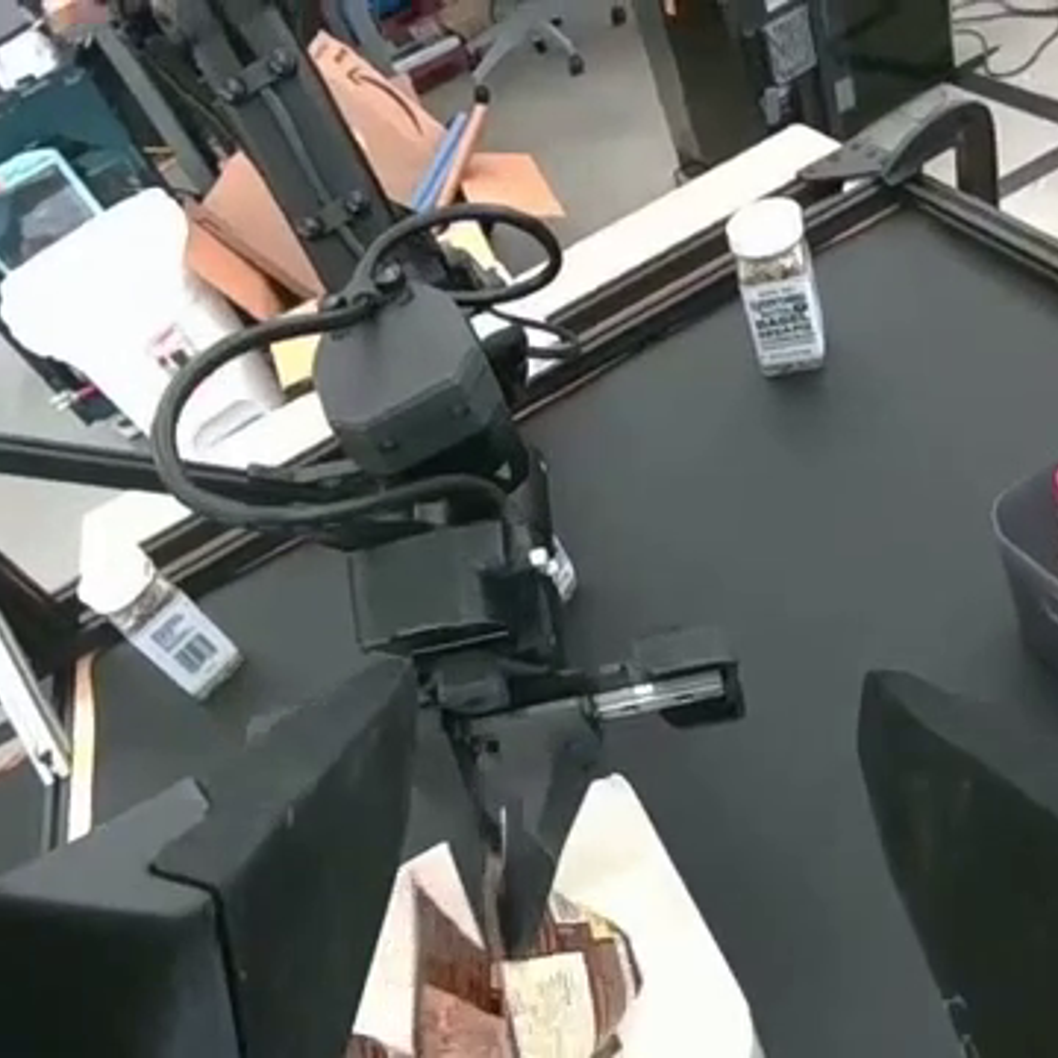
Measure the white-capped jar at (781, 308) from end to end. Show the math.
True size ≈ 11.4 cm
Edge pixels: (759, 200), (794, 373)
Size in the image = √((794 − 759)² + (373 − 200)²) = 177 px
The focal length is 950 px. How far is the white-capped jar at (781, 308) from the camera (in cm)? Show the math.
Depth = focal length × true size / size in the image = 950 × 11.4 / 177 = 61.2 cm
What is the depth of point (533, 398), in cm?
72.2
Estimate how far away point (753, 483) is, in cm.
58.7
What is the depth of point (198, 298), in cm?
232.4
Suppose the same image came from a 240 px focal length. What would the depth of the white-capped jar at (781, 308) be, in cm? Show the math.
Depth = focal length × true size / size in the image = 240 × 11.4 / 177 = 15.5 cm
